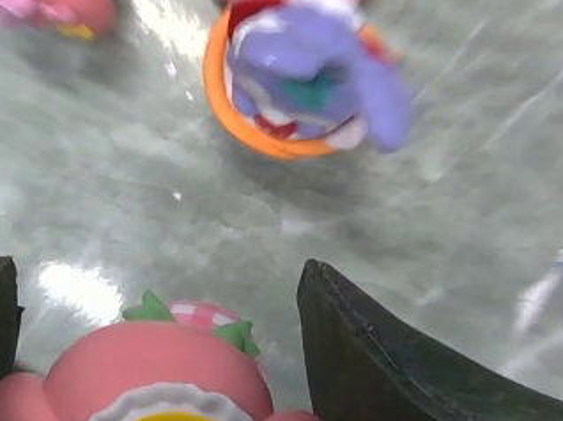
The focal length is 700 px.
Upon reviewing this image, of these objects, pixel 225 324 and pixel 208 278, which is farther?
pixel 208 278

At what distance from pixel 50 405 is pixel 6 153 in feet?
0.509

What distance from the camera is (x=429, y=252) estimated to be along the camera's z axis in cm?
25.0

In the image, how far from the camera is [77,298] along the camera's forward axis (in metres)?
0.242

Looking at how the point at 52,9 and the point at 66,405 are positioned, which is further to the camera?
the point at 52,9

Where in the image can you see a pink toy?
[153, 393]

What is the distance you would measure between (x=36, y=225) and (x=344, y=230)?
0.109m

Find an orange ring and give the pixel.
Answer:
(218, 91)

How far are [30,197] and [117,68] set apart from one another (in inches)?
2.19

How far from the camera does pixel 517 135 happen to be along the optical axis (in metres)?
0.251

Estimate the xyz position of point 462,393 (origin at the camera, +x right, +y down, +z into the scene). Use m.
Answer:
(0.020, 0.021, 0.082)

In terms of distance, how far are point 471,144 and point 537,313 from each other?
0.205ft

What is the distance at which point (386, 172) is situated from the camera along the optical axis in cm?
24.8

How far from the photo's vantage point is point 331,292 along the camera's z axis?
12.6 centimetres

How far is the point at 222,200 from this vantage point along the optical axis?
0.245 meters

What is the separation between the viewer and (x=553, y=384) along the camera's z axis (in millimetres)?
254

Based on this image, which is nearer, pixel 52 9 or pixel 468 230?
pixel 52 9

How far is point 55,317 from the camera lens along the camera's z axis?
241mm

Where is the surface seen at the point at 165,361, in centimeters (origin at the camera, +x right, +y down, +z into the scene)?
(-1.8, 2.3, 10.6)
